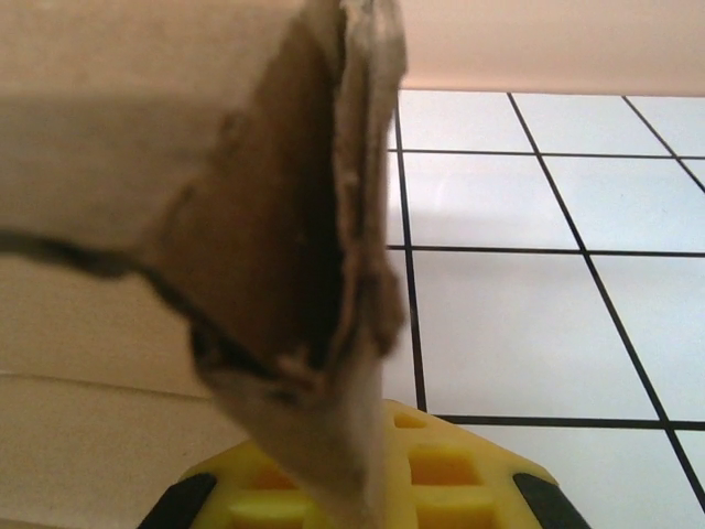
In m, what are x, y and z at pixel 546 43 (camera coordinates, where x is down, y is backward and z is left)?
(-0.202, -0.385, -0.174)

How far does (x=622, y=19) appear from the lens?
37.0 centimetres

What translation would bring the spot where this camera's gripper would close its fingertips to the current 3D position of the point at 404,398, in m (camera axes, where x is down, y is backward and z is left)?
(0.020, -0.091, -0.020)

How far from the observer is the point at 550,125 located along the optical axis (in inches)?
13.39

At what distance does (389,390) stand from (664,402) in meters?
0.117

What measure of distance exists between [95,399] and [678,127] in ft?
1.413

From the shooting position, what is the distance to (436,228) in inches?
10.11

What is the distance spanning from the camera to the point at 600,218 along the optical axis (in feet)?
0.866

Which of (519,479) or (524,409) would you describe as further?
(524,409)

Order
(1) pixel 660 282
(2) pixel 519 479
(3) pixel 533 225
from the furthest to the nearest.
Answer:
(3) pixel 533 225
(1) pixel 660 282
(2) pixel 519 479

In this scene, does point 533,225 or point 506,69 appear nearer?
point 533,225

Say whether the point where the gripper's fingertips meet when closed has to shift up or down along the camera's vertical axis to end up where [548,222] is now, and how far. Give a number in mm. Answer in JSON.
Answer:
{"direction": "up", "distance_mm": 63}

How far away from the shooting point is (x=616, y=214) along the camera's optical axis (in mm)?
267

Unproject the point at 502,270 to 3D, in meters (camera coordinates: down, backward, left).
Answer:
(0.001, -0.234, -0.081)

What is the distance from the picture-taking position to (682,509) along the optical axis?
0.508 feet

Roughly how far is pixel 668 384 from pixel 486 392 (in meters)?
0.081

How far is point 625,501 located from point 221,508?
0.162 meters

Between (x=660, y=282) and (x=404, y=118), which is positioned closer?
(x=660, y=282)

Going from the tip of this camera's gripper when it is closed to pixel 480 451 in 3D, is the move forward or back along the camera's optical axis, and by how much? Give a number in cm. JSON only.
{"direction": "back", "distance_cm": 2.4}

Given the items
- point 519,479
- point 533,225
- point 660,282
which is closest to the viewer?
point 519,479

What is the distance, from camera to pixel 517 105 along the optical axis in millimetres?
362

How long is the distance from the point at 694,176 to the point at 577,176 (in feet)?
0.268

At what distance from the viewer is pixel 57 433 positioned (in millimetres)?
172

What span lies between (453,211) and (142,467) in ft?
0.683

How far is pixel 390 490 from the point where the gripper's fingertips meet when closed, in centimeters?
3.5

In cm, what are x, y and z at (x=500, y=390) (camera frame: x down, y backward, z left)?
(5.2, -18.7, -6.4)

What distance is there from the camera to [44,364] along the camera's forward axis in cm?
18.2
